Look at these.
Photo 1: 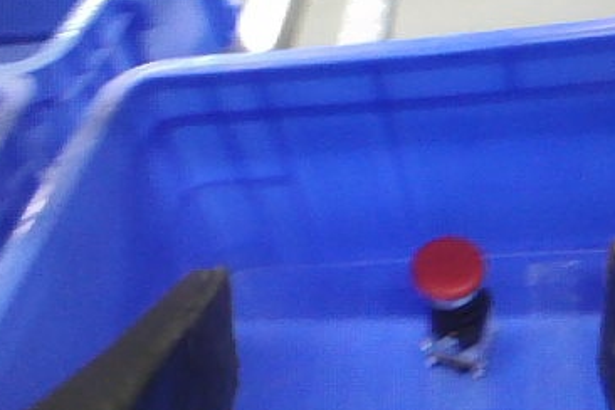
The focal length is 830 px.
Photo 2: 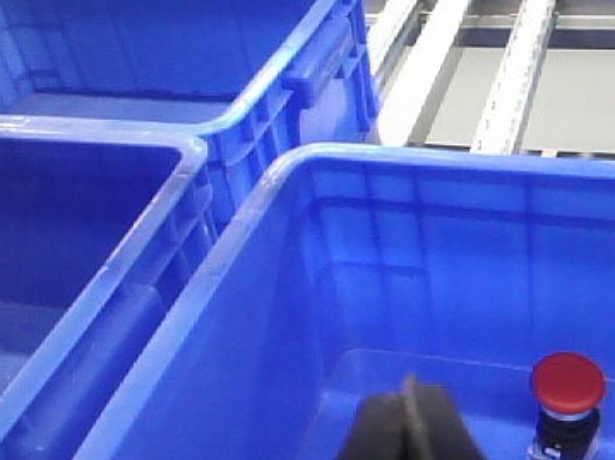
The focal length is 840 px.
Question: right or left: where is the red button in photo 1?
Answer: Right.

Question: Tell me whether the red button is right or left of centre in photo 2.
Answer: Right.

